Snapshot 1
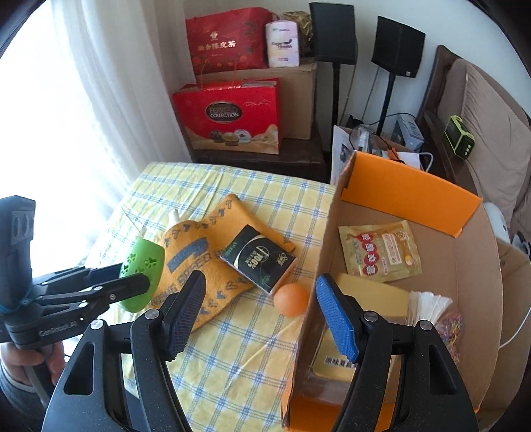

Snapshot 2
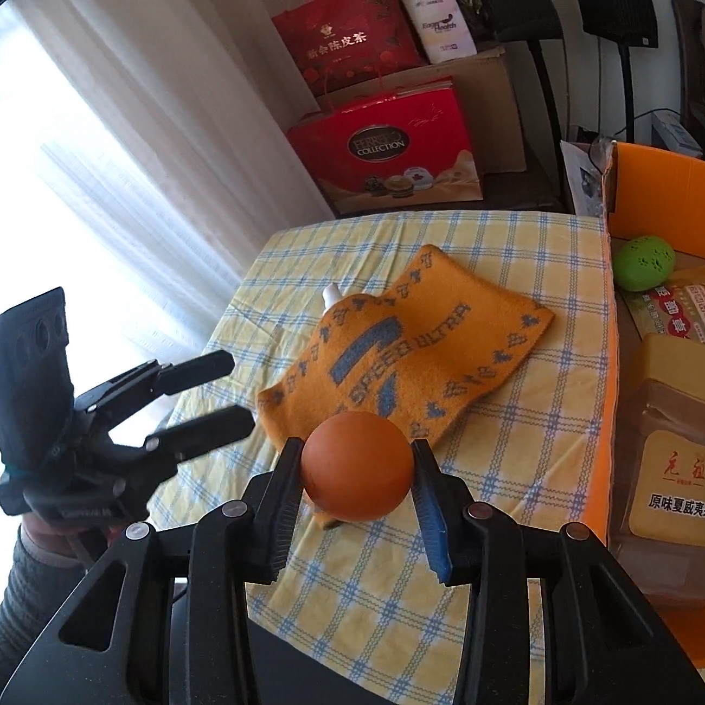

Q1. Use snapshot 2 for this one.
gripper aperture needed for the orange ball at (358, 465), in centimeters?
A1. 3.5 cm.

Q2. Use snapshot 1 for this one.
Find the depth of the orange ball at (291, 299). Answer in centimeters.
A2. 19.6 cm.

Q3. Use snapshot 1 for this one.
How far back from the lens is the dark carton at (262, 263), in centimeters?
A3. 21.8 cm.

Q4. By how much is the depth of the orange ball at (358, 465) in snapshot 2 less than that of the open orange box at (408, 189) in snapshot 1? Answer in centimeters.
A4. 12.7 cm.

